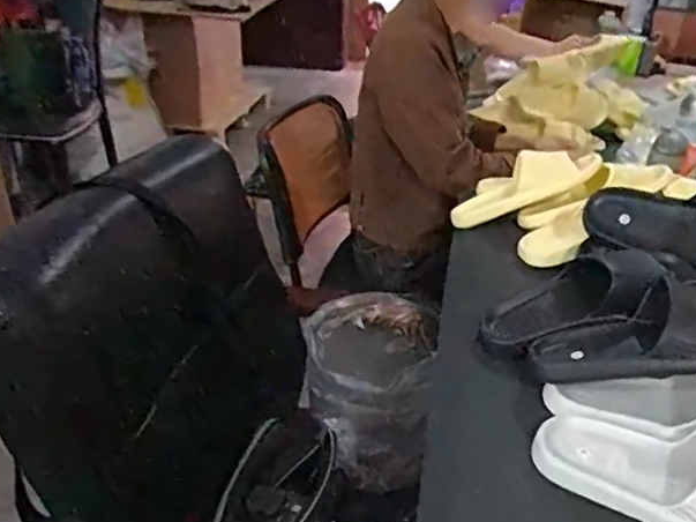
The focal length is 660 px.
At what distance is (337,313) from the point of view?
3.626 ft

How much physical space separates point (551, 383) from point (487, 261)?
0.423 meters

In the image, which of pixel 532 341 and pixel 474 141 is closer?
pixel 532 341

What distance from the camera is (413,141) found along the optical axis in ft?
4.869

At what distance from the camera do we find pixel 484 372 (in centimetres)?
73.5

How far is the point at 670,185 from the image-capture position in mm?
1056

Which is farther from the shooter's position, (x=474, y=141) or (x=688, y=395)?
(x=474, y=141)

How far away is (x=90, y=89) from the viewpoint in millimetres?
2668

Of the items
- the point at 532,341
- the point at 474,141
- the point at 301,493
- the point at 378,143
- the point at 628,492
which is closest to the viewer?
the point at 628,492

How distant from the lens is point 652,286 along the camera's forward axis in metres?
0.690

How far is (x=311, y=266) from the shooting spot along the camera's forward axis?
2.668 metres

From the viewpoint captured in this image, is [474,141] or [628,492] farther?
[474,141]

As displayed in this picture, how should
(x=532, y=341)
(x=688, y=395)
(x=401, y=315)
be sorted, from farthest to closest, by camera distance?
(x=401, y=315) → (x=532, y=341) → (x=688, y=395)

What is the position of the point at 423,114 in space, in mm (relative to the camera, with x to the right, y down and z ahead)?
(169, -314, 1453)

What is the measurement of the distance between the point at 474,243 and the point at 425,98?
1.495 feet

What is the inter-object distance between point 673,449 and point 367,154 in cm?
114.4

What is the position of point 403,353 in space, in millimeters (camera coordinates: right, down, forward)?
(95, 156, 1094)

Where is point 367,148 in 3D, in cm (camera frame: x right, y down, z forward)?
(5.4, -26.1, 159.1)

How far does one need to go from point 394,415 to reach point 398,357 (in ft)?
0.313

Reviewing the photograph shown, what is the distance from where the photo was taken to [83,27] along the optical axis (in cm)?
243.1

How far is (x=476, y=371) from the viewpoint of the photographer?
749 mm

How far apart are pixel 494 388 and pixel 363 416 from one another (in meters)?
0.411

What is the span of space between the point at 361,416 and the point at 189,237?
403 millimetres
